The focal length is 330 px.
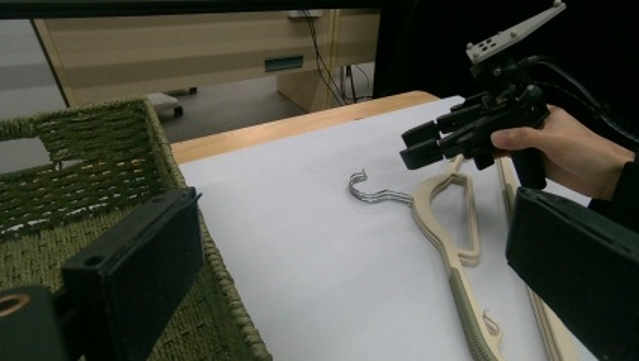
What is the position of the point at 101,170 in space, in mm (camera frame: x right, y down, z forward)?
(-222, -10, 330)

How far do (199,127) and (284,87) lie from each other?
26.10 inches

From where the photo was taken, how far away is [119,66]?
4.073 ft

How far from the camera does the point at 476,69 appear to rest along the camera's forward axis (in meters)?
0.303

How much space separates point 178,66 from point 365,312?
137.4 centimetres

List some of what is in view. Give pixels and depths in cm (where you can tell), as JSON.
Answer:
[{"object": "hangers", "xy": [452, 241]}, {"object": "basket", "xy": [97, 158], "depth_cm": 32.2}]

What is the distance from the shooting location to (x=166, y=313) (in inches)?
2.96

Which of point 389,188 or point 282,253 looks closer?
point 282,253

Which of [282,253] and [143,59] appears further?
[143,59]

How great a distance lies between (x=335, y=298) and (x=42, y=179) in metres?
0.293

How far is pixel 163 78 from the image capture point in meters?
1.344

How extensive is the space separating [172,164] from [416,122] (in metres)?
0.468

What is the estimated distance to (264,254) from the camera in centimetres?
32.5

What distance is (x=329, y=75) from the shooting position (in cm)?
176.6

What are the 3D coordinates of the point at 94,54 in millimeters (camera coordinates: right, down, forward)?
(-822, -459, 1180)

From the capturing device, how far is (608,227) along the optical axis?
2.72 inches

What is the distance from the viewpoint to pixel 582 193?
0.296 metres

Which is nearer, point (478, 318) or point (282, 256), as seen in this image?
point (478, 318)
